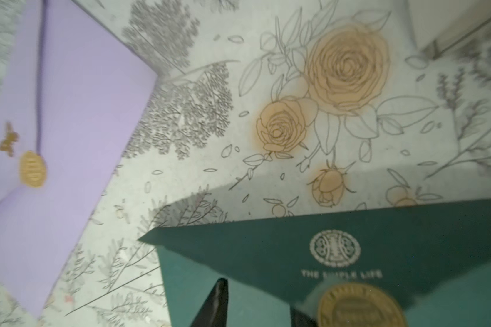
would 0.06 m of forward travel leave the gripper short of the gold seal near (33, 165)
Answer: Yes.
How far laterally do the gripper fingers have to travel to be aligned with the lilac paper envelope near (97, 86)? Give it in m. Leave out the unit. Count left as positive.
Answer: 0.106
How far do the fingertips need to slide left or right to match up with the gold seal near (33, 165)? Give it in m. Leave out the unit. Use signs: + is left.
Answer: 0.171
Still short of the lilac paper envelope near (97, 86) after the jaws advance 0.1 m straight ahead?
Answer: No.
From the camera's perspective on the wrist, up or down to point at the gold seal near (33, 165)?
Answer: up
In the gripper frame, how far must I translate up or down so I'm aligned with the lilac paper envelope near (97, 86)? Give it in m. Leave out the unit. Use signs: + is down.
Answer: -0.079
